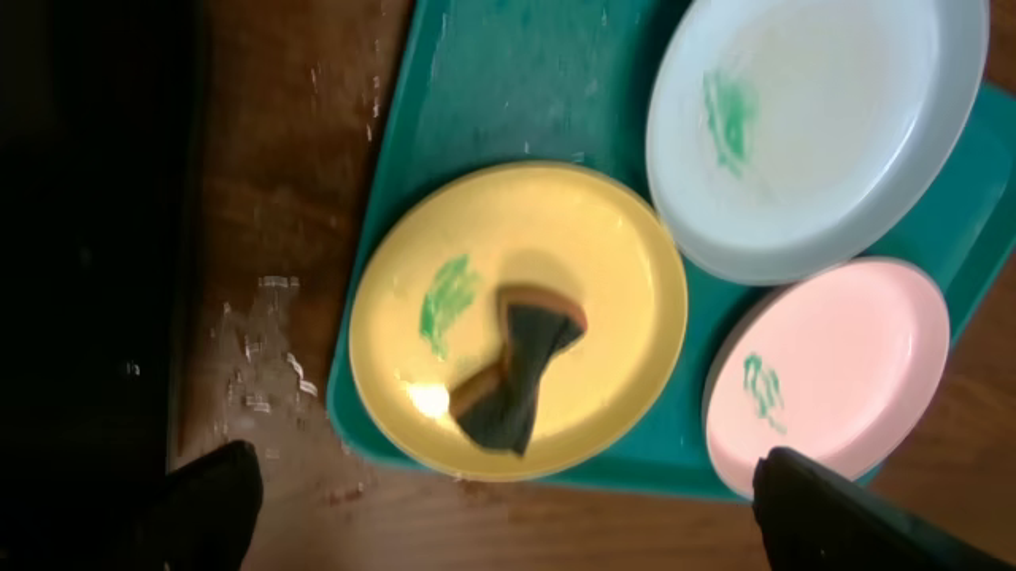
Looking at the picture, what's the actual width of the yellow-green plate? Answer in centimetres. Digits only.
=> 18.6
What is the distance between the camera and the turquoise tray? Answer in centimetres. Digits only.
=> 24.9
